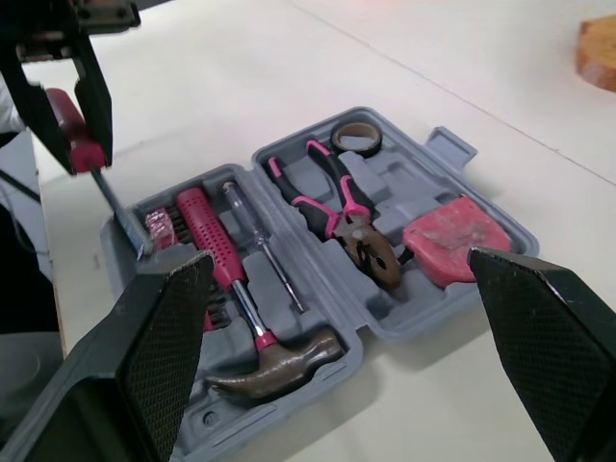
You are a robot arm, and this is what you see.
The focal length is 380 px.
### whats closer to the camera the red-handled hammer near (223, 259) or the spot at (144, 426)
spot at (144, 426)

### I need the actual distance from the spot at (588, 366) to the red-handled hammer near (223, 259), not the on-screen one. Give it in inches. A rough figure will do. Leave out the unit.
9

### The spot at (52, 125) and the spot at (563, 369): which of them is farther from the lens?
spot at (52, 125)

